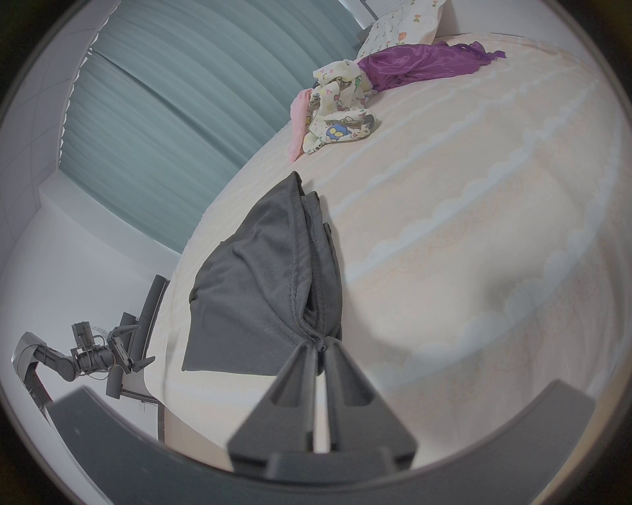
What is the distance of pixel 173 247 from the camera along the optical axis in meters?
2.07

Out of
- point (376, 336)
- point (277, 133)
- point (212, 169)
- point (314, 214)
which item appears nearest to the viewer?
point (376, 336)

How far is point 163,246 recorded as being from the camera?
1.97m

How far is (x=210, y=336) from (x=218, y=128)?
1704mm

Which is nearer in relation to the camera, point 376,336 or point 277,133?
point 376,336

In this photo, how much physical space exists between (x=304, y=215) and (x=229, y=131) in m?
1.65

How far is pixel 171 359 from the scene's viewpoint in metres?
0.31

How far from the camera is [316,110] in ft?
0.92

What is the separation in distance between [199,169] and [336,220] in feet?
6.21

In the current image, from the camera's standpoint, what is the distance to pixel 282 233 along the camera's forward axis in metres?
0.18

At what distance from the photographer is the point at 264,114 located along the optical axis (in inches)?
45.58

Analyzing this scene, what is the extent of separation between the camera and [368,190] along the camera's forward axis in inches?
6.34

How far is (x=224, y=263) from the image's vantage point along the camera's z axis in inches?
9.51

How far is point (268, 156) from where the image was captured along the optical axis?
62.8 centimetres

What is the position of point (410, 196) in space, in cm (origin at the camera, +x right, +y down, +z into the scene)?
(7.9, -4.6, 12.5)

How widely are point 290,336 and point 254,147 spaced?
5.590ft

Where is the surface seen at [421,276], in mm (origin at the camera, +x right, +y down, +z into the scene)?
(64, 14, 93)

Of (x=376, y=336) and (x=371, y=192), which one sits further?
(x=371, y=192)

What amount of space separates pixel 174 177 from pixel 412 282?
2.18 metres

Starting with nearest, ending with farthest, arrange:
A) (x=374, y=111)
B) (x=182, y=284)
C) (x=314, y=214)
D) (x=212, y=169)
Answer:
(x=314, y=214) < (x=374, y=111) < (x=182, y=284) < (x=212, y=169)

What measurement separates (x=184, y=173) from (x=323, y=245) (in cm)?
201.5

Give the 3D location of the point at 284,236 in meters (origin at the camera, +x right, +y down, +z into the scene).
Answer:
(-0.033, -0.017, 0.176)

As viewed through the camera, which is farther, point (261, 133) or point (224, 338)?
point (261, 133)
